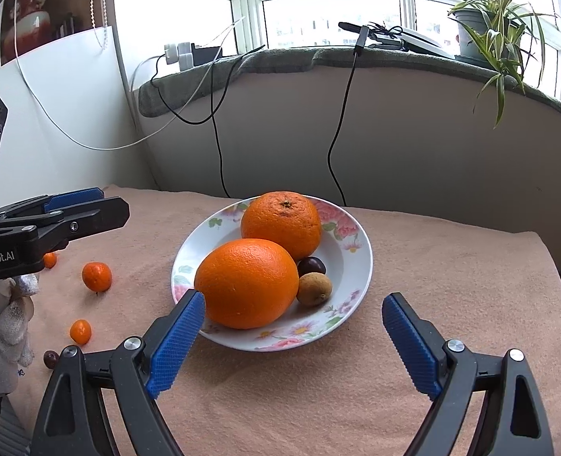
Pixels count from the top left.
- Tell me how far into the scene the surface at column 444, row 174 sits, measured from the camera.
- 341 mm
- How far do you reckon the surface at column 433, row 92 is from the surface at column 252, row 94?
- 293 mm
- Of the surface at column 252, row 319 and the surface at column 433, row 92, which sits deeper in the scene?
- the surface at column 433, row 92
- What's the distance to the surface at column 174, row 322 from the camera position?
- 83 mm
- How long would a straight line from the surface at column 252, row 319 to the surface at column 223, row 431 be?
- 88 mm
- How much is the distance from the surface at column 363, row 137 to the surface at column 444, row 174?
- 156 mm
- Does the surface at column 223, row 431 sit beyond the 58 mm mark from the camera? Write 1 for yes and 0 for no.
- 1
